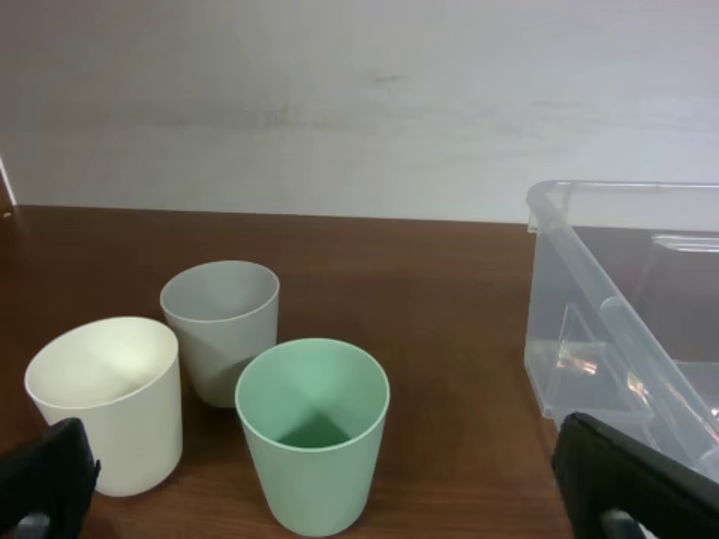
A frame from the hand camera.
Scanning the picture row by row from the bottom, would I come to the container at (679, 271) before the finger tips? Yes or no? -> no
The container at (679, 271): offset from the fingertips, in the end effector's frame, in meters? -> right: 0.251m / down: 0.080m / forward: 0.240m
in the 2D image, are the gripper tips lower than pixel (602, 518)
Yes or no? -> no
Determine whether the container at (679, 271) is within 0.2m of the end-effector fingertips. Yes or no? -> no
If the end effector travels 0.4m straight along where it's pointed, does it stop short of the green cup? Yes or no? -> no
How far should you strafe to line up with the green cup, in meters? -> left: 0.009m
